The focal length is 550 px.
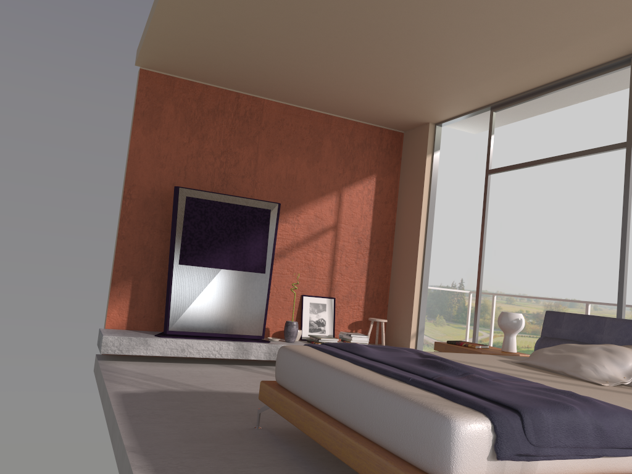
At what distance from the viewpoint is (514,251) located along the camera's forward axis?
2257 cm

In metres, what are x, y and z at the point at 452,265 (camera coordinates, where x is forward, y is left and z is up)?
(23.16, -5.76, -1.19)

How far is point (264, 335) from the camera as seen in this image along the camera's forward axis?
609 centimetres

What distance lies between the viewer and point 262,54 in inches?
212

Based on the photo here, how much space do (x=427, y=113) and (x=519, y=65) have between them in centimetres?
169

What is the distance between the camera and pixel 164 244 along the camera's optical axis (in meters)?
6.11

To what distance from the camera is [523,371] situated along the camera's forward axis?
3454mm

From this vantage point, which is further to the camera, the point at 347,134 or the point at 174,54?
the point at 347,134

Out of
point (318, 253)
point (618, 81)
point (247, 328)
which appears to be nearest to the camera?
point (618, 81)

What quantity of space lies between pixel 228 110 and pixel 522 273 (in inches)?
740

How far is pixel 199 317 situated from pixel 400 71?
10.7 ft

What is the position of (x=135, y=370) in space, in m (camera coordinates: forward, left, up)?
(5.11, 1.69, -1.25)

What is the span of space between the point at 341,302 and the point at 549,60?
3.66 m

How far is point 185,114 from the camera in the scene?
20.5 feet

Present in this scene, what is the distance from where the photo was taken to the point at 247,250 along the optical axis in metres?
6.06

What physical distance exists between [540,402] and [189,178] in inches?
191

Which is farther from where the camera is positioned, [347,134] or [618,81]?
[347,134]

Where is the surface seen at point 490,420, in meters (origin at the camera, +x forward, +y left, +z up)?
(2.04, -0.65, -0.69)

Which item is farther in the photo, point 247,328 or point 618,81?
point 247,328

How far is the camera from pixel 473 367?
10.4 ft

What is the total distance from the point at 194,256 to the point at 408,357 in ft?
10.5

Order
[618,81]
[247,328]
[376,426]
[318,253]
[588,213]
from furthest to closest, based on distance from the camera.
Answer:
1. [588,213]
2. [318,253]
3. [247,328]
4. [618,81]
5. [376,426]

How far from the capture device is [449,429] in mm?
1991
